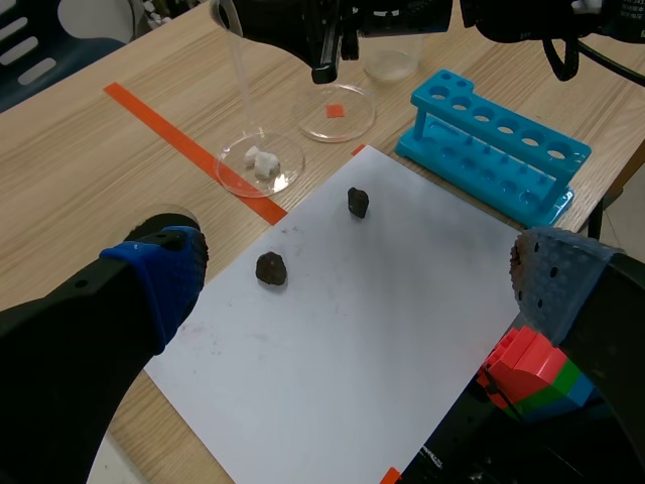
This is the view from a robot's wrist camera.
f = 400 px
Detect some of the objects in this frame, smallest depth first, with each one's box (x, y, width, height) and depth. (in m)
white paper sheet: [146, 147, 372, 337]; 0.308 m
dark brown rock: [256, 252, 31, 33]; 0.327 m
dark brown rock: [348, 188, 21, 31]; 0.356 m
blue test tube rack: [396, 70, 196, 158]; 0.375 m
clear petri dish: [106, 204, 94, 43]; 0.382 m
clear petri dish: [216, 130, 88, 68]; 0.413 m
clear petri dish: [293, 84, 83, 58]; 0.451 m
red plastic block: [327, 104, 18, 14]; 0.453 m
clear plastic cup: [360, 35, 63, 47]; 0.457 m
dark blue chair: [0, 0, 124, 113]; 0.977 m

